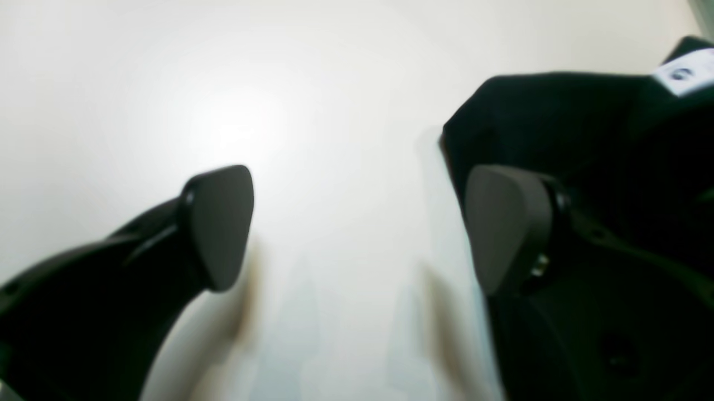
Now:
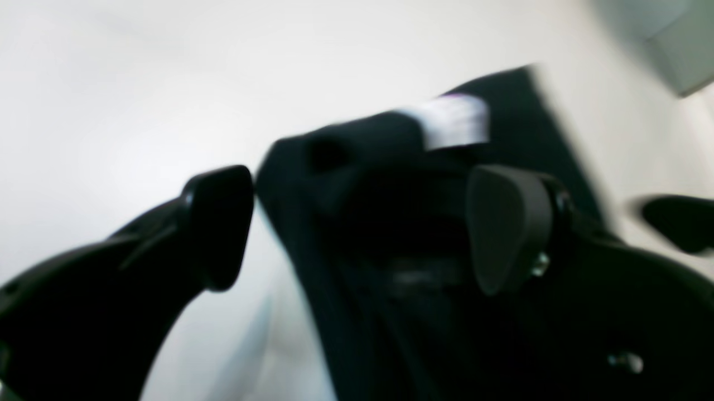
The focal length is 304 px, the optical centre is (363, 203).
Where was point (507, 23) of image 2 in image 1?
[649, 25]
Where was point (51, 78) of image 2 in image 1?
out of view
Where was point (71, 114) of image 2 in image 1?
[284, 19]
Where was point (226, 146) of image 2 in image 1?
[407, 79]
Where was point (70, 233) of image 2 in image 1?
[281, 123]
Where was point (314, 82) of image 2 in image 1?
[481, 39]
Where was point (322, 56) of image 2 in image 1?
[489, 17]
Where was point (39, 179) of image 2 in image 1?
[257, 69]
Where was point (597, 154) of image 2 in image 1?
out of view
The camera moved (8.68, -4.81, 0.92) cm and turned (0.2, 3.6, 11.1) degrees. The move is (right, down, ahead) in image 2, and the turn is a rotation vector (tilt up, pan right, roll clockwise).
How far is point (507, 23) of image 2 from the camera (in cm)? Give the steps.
Match in image 1: (649, 25)
Lens distortion: too large to triangulate
Estimated depth ≈ 32.5 cm
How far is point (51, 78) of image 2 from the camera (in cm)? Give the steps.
Match in image 1: out of view, so can't triangulate
Estimated depth ≈ 17.3 cm
